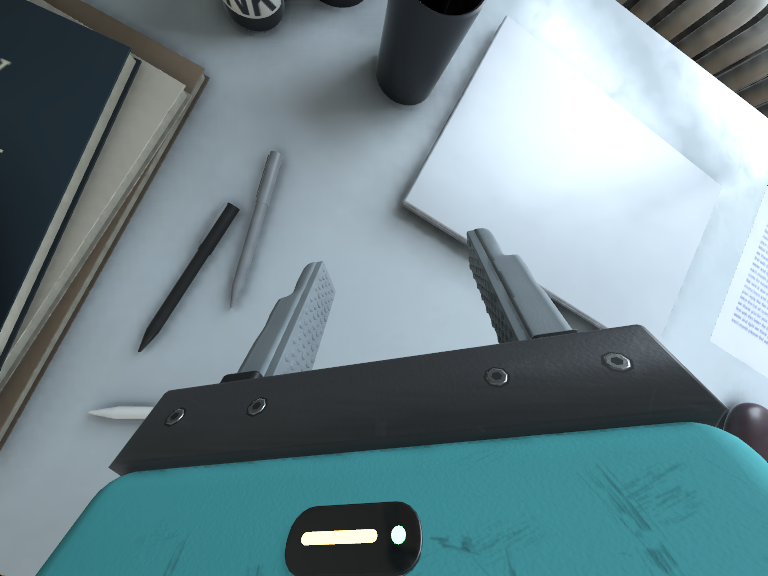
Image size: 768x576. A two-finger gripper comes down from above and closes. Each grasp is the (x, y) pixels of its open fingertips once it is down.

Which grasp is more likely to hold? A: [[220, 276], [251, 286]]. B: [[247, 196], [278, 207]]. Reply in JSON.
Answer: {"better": "B", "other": "off_balance"}

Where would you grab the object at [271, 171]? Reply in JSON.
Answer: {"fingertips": [[245, 195], [278, 210]]}

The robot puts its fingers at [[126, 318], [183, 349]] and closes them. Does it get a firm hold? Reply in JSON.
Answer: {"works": false, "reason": "off_balance"}

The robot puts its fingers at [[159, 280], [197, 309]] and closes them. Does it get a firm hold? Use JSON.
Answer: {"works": true}

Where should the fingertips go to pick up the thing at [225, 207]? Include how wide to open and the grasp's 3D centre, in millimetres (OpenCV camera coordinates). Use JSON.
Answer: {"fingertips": [[172, 267], [207, 286]], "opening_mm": 31, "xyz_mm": [-164, -10, 256]}

